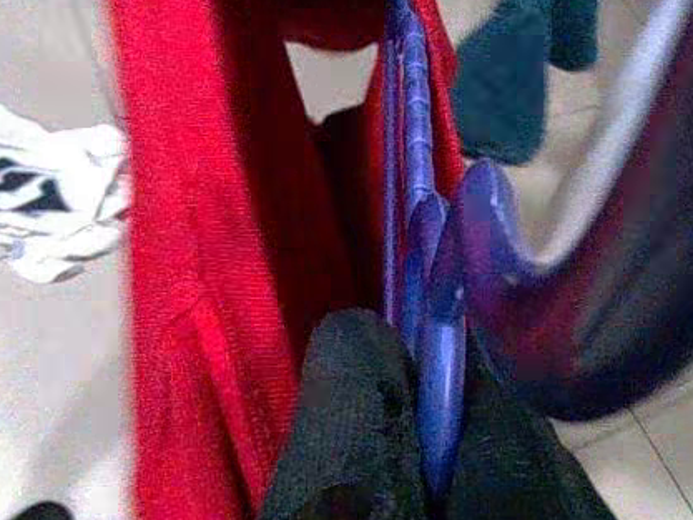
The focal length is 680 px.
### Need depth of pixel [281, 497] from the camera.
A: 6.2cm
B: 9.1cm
A

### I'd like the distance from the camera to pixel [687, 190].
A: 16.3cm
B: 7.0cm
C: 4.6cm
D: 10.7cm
C

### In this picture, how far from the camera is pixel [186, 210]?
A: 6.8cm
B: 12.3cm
B

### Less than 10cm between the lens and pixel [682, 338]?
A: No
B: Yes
B

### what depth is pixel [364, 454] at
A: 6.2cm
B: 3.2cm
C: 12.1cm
A

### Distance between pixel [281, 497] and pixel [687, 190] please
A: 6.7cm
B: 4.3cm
B

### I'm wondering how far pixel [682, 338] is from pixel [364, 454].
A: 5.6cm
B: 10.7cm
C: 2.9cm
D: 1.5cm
C

